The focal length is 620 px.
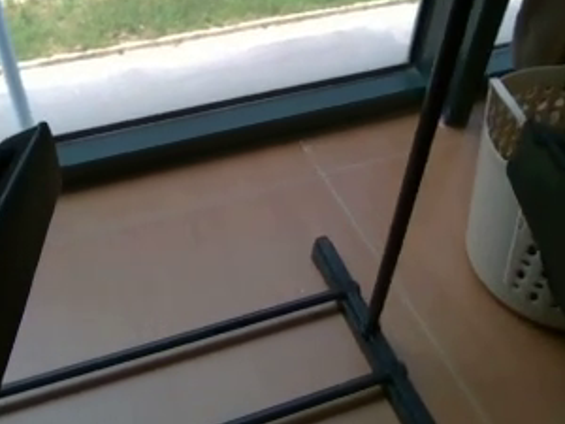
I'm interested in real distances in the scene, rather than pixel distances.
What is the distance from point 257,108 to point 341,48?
0.278 m

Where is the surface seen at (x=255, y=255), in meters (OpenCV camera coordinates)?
(-0.054, 0.082, 1.202)

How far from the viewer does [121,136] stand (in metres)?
1.397

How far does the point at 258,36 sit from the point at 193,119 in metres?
0.255

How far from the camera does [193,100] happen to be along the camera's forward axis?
1.464 metres

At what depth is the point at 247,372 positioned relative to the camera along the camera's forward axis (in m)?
1.034

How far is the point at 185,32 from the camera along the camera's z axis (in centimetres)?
136.3

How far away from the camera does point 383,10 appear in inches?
61.47

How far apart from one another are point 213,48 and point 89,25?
0.304 meters

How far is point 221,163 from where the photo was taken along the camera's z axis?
4.537 feet

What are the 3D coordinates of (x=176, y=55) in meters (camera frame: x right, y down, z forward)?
(-0.249, -0.367, 1.409)

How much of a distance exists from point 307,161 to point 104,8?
0.555m

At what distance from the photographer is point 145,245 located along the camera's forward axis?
119.8 cm

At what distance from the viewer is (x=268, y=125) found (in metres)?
1.463

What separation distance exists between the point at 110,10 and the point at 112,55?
0.122m

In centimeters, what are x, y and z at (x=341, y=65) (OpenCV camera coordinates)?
(15.1, -37.9, 157.2)

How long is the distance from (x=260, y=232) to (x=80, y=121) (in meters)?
0.501

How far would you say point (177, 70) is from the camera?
143.2 cm
